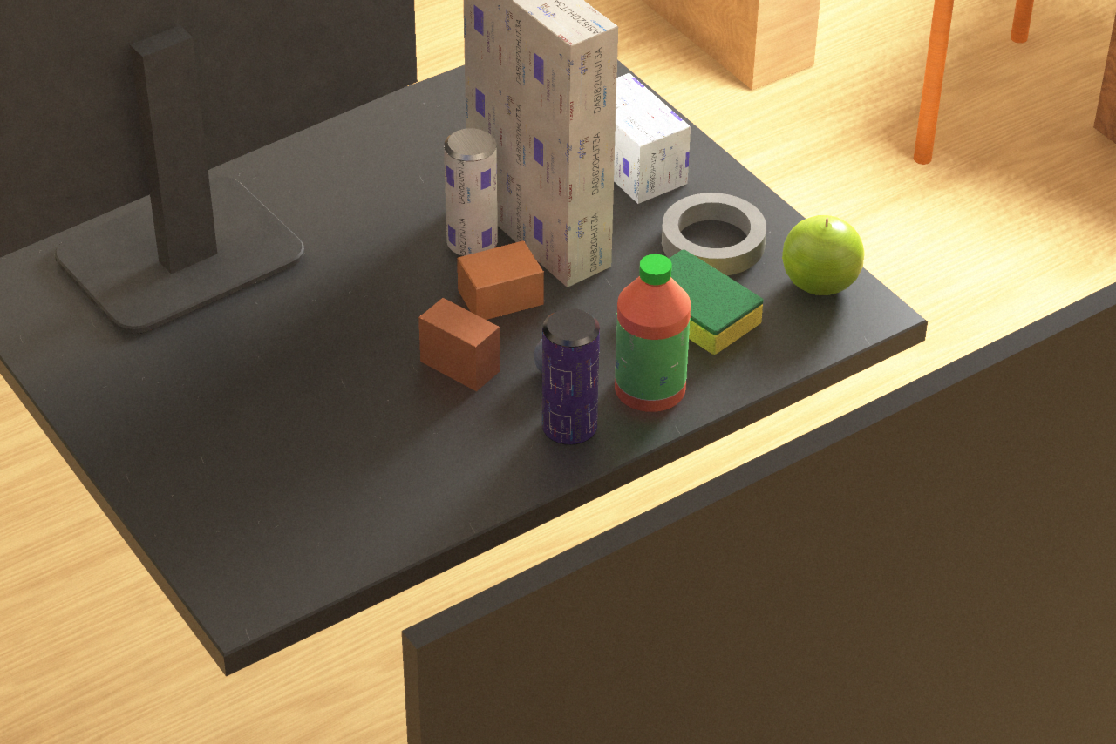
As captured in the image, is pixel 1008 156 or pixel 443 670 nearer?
pixel 443 670

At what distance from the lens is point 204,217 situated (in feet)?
8.103

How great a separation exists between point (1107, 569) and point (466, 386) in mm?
636

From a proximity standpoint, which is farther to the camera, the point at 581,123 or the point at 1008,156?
the point at 1008,156

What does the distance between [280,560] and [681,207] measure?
618 millimetres

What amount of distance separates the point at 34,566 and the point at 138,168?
862 millimetres

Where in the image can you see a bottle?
[652, 338]

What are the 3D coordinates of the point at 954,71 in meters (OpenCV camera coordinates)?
(0.639, -0.485, 3.918)

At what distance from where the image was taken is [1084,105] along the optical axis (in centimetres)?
385.3

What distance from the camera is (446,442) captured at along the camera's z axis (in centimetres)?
232.2

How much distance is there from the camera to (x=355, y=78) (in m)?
2.529

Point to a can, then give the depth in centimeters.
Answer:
(570,375), 225.4 centimeters

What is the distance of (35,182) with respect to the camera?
2.343m

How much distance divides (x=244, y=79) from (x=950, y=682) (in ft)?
3.015

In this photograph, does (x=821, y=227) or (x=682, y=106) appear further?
(x=682, y=106)

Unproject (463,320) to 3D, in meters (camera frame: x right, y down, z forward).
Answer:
(-0.092, -0.050, 2.362)

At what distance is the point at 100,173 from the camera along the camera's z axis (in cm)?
238.8

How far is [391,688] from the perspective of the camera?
2960mm

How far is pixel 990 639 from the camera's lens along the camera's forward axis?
213.8cm
